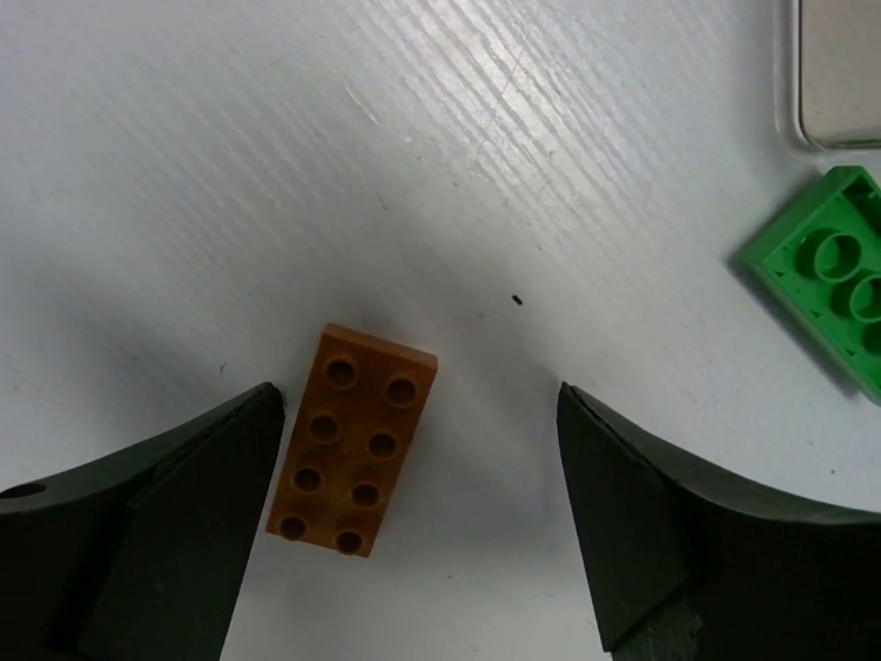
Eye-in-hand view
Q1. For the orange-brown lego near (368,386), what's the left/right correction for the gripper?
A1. Best guess: 1.3 cm to the left.

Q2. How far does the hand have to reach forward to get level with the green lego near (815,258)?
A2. Around 2.0 cm to go.

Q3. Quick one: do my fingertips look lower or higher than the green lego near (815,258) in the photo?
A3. The fingertips are lower in the photo.

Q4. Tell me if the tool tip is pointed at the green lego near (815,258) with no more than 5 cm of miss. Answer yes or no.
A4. no

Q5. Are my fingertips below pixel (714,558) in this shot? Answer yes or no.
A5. No.

